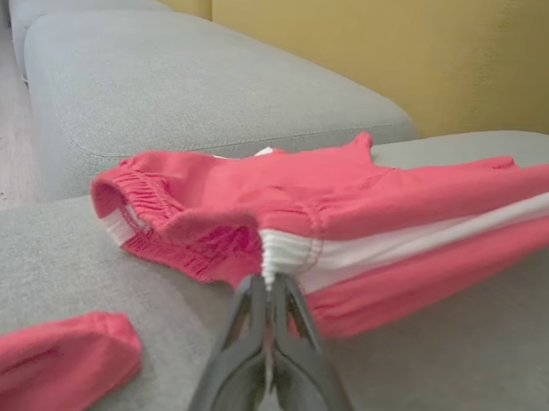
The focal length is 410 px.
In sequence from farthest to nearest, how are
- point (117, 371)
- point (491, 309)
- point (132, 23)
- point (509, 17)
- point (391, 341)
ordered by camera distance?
point (132, 23), point (509, 17), point (491, 309), point (391, 341), point (117, 371)

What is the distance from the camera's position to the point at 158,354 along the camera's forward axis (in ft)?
0.557

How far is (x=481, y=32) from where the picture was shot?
648mm

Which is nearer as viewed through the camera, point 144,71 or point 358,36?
point 144,71

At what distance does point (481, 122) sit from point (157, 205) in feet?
2.167

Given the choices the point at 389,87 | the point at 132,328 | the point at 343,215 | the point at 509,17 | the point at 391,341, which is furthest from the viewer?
the point at 389,87

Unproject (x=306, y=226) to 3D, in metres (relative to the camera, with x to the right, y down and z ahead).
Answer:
(0.009, 0.006, 0.112)

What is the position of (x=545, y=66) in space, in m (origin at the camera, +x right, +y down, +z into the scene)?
(0.441, -0.225, 0.691)

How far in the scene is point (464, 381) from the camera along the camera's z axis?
0.564 feet

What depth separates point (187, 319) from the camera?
18.9 cm

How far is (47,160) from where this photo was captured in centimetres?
56.3

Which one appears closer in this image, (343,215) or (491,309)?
(343,215)

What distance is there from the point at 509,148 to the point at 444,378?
1.299 feet

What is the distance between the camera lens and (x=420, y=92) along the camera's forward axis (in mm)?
741

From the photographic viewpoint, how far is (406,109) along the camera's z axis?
76.9cm

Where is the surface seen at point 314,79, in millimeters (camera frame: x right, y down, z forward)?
(69, -214, 730)

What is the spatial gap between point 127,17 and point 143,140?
80.5cm

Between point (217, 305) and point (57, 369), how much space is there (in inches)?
3.15

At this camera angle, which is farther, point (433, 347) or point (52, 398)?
point (433, 347)

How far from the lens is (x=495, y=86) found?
2.210 feet

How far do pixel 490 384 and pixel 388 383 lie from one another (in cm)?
4.7

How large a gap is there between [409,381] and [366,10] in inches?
31.95

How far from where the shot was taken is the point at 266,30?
117.1 cm
